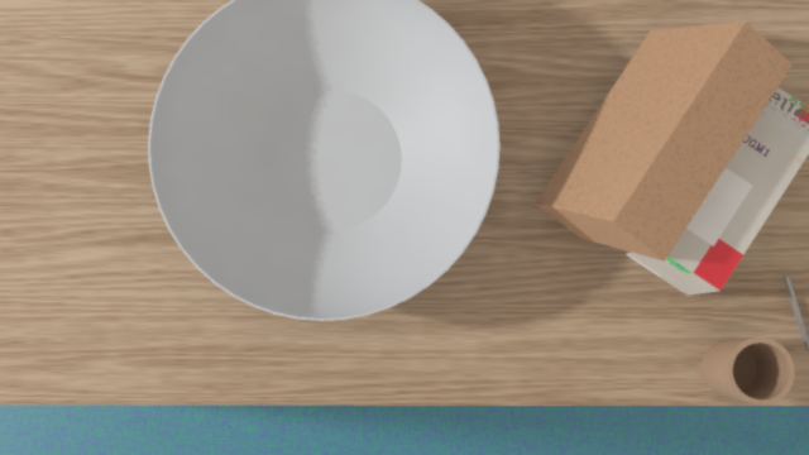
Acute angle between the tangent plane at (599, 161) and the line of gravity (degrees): 23 deg
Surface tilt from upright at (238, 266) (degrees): 46 deg
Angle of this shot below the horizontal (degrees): 84 deg
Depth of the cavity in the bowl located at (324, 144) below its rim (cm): 5.5 cm
